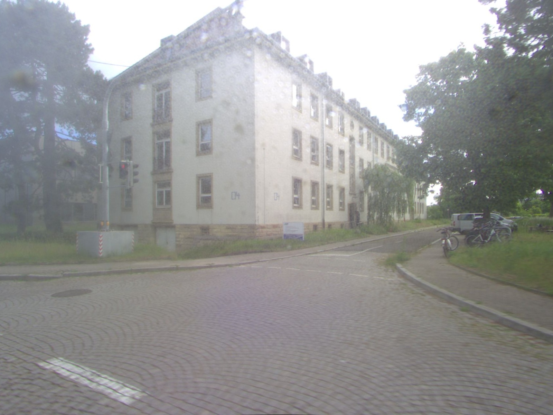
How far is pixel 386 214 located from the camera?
3539 centimetres

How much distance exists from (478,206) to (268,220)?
14.2 meters

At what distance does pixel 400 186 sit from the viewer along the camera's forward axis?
3387 centimetres

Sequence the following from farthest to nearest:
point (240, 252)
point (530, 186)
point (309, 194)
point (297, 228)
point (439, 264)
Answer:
point (309, 194)
point (530, 186)
point (297, 228)
point (240, 252)
point (439, 264)

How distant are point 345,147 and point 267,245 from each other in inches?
782

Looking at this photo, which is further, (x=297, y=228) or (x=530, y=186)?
(x=530, y=186)

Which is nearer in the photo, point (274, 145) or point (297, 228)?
point (297, 228)

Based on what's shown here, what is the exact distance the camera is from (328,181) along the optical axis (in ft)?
97.4

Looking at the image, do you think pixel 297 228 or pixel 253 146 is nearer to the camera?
pixel 297 228

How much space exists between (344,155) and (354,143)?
349 cm

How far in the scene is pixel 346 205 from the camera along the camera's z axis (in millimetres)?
33267

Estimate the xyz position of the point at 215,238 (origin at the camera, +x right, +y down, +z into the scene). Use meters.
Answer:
(-3.95, 1.94, 22.11)

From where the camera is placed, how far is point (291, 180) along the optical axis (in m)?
24.2

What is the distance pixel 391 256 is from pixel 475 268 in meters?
4.75

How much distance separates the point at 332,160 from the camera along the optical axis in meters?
30.5

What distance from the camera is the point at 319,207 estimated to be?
1106 inches

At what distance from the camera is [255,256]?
14095 millimetres

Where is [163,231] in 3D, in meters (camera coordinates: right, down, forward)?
(-8.48, 1.70, 25.43)

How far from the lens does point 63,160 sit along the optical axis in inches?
865

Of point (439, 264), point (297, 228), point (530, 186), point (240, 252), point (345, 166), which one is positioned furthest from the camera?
point (345, 166)

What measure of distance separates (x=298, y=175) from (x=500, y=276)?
1793 centimetres

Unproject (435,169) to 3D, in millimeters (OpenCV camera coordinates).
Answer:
(10766, -2460, 22965)

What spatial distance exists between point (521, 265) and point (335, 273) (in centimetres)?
473
